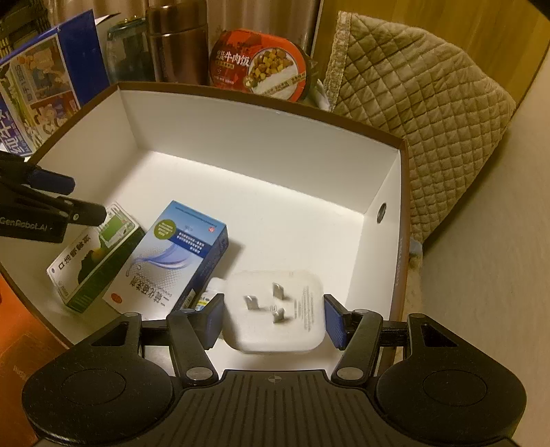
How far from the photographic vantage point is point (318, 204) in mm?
299

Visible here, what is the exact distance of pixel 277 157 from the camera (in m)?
0.27

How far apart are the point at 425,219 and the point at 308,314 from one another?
612mm

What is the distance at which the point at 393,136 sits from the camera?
0.660 ft

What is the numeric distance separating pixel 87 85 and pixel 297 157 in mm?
344

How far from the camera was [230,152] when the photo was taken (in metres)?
0.29

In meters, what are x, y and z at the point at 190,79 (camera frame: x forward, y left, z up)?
(0.389, 0.152, 0.289)

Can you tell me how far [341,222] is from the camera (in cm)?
29.0

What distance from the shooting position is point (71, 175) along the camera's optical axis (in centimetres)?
22.9

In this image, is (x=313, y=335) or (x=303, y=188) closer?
(x=313, y=335)

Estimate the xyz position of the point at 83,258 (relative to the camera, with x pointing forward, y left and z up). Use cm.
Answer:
(20.7, 19.2, -2.1)

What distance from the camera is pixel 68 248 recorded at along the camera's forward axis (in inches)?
8.25

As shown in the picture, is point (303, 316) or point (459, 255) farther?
point (459, 255)

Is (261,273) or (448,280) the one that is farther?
(448,280)

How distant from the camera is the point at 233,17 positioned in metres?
0.92

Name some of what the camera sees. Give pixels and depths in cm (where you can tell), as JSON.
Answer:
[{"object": "white plug adapter", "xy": [275, 309], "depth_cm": 12.3}, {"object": "small white bottle", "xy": [210, 296]}, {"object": "blue carton", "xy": [179, 254], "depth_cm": 21.1}]

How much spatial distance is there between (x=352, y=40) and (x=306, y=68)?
11.9 centimetres

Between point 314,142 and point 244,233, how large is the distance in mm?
119
